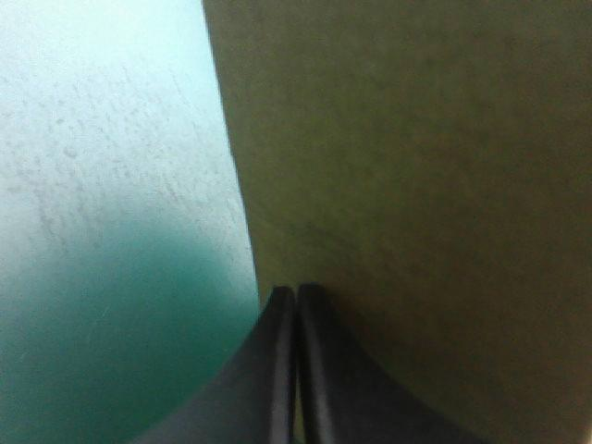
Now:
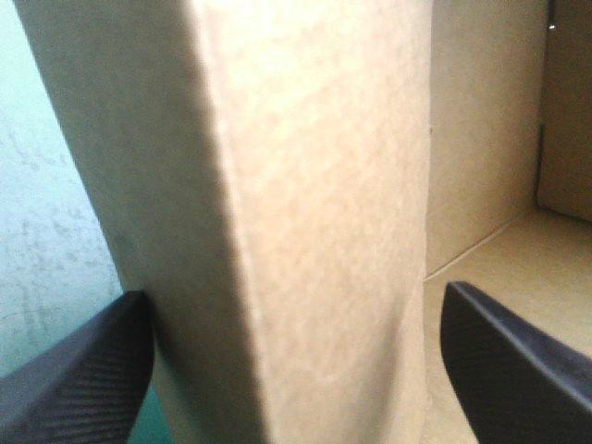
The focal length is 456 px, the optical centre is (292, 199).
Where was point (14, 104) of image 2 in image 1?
out of view
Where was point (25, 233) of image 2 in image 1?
out of view
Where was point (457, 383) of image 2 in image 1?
on the gripper
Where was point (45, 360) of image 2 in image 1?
on the gripper
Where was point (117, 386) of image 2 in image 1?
on the gripper
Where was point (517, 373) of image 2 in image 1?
on the gripper
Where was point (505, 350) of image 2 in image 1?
on the gripper
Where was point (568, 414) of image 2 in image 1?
on the gripper
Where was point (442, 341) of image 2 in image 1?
on the gripper
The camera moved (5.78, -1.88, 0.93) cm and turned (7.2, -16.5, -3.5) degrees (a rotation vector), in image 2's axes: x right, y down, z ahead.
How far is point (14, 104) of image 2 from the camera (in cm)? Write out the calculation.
Same point in image 1: out of view, so can't triangulate
Depth ≈ 35.4 cm
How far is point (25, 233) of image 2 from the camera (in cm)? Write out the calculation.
Same point in image 1: out of view, so can't triangulate
Depth ≈ 31.8 cm
